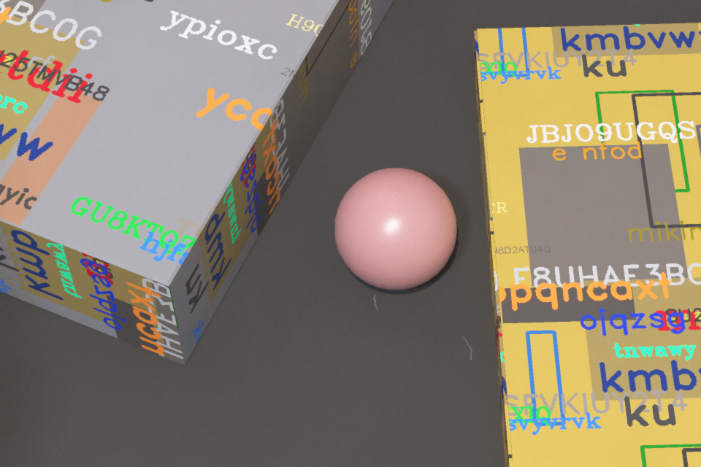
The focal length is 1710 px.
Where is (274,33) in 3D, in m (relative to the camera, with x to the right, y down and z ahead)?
(-0.025, -0.066, 0.564)

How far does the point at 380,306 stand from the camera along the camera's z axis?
22.25 inches

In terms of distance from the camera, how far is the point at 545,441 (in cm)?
52.2

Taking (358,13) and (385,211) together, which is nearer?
(385,211)

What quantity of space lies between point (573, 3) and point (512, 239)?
11.8 cm

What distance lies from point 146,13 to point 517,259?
14.7cm

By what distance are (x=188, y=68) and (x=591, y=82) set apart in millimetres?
142

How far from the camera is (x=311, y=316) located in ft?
1.85

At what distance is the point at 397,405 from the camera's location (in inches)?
21.45

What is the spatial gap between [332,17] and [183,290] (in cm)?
11.1

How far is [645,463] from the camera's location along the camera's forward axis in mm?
517

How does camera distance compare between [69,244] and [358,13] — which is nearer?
[69,244]

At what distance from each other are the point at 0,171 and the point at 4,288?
49mm

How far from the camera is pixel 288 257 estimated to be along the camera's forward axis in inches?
22.67

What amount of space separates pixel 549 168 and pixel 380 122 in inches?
2.60

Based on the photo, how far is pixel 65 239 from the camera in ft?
1.71

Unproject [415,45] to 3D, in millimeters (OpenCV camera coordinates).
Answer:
(24, -69, 625)

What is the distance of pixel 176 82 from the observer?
0.55 m

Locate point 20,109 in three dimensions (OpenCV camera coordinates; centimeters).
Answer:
(-10.5, -4.0, 54.8)

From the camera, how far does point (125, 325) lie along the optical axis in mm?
548

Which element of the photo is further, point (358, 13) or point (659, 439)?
point (358, 13)
